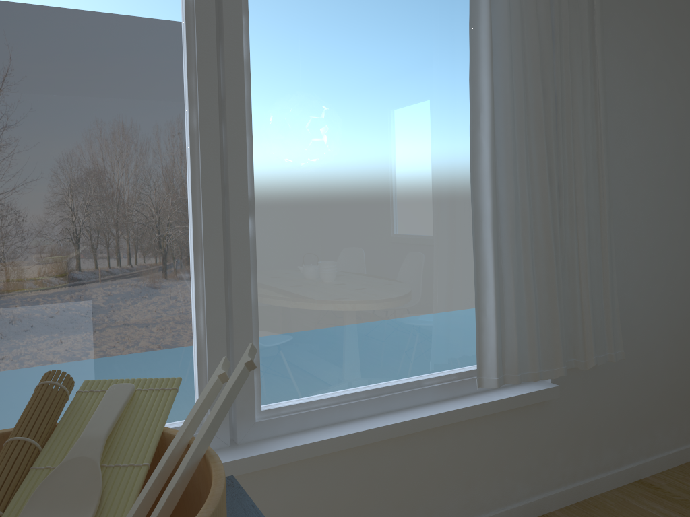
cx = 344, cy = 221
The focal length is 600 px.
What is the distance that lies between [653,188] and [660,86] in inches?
19.3

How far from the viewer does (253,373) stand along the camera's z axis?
1.98 meters

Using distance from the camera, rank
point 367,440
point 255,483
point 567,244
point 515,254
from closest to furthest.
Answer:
1. point 255,483
2. point 367,440
3. point 515,254
4. point 567,244

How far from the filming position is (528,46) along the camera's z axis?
235 cm

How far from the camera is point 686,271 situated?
2.95 meters

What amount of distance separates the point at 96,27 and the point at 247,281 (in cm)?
90

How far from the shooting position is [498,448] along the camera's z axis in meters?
2.40

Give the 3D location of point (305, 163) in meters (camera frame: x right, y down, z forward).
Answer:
(-0.14, -0.20, 2.09)

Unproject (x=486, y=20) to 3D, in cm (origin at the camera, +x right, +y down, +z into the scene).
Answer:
(54, -76, 227)

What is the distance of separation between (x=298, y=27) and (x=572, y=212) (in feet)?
4.37

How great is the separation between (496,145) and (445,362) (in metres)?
0.88

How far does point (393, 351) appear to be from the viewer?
227cm

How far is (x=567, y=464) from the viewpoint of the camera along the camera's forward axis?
258 cm

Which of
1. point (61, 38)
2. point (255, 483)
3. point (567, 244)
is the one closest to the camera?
point (61, 38)

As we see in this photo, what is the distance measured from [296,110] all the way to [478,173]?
0.74 metres

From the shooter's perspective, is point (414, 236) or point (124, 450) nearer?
point (124, 450)

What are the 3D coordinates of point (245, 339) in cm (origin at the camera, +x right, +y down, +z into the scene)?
(-33, 39, 196)

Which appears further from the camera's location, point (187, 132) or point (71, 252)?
point (187, 132)

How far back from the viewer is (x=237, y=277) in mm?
1950

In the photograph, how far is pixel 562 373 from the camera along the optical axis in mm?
2335

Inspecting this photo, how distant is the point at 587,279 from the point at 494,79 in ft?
2.99

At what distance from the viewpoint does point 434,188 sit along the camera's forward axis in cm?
235
